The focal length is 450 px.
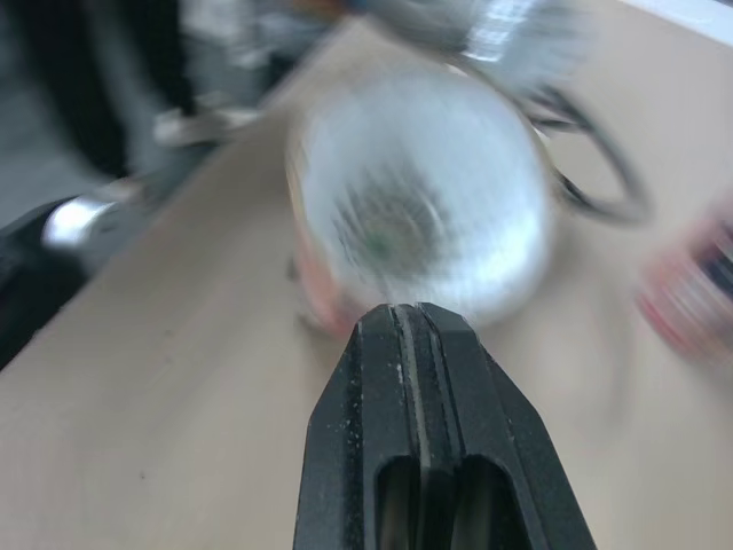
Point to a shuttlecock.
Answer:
(418,219)

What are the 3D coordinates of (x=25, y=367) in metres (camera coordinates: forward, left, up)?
(0.203, 0.155, -0.042)

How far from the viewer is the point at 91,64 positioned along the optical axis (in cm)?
86.4

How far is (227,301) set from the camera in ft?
0.773

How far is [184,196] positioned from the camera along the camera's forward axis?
0.874ft

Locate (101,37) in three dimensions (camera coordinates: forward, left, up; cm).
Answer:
(86.2, 51.3, 46.1)

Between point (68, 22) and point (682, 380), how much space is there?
1082 millimetres

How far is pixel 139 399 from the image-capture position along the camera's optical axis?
0.667 ft

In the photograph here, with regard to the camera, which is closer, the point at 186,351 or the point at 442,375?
the point at 442,375

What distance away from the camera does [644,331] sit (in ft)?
0.894

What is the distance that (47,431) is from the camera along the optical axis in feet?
0.626

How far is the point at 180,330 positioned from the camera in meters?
0.223

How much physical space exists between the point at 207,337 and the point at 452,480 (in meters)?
0.189

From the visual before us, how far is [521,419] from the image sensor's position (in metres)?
0.065

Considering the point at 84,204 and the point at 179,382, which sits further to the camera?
the point at 84,204

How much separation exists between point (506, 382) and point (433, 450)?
0.019 meters

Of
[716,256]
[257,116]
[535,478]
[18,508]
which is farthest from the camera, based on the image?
[257,116]
